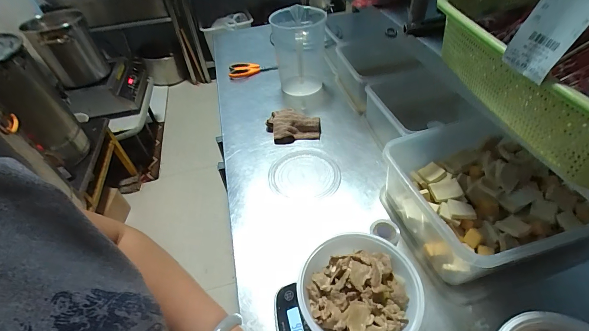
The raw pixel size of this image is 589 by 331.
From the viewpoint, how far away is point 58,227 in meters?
0.225

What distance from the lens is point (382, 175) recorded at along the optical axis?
0.684m

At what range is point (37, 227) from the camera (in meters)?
0.214

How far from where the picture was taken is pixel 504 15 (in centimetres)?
44.5

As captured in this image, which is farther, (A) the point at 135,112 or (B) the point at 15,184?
(A) the point at 135,112

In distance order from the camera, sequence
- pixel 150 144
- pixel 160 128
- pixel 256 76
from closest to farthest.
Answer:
pixel 256 76
pixel 150 144
pixel 160 128

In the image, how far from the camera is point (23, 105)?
3.611ft

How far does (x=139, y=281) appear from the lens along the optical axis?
0.861ft

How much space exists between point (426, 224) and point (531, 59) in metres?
0.318

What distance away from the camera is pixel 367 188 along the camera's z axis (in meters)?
0.664

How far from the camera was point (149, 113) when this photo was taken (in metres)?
2.092

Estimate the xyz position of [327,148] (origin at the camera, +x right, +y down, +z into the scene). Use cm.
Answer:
(8.5, -4.3, 75.5)

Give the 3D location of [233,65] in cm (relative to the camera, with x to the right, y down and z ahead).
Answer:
(-22.7, -37.2, 108.5)

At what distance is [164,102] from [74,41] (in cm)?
90.4

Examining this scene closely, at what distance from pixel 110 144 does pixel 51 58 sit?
0.510 meters

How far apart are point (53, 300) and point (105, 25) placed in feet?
8.739

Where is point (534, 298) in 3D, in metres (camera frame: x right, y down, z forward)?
(0.400, 0.221, 0.488)

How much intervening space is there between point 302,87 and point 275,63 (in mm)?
206

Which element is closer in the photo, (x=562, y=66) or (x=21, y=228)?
(x=21, y=228)

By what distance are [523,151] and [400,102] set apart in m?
0.357

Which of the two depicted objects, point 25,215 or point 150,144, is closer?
point 25,215

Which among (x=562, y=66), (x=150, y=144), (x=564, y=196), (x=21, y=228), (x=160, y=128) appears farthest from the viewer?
(x=160, y=128)

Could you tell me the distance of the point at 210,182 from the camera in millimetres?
1843
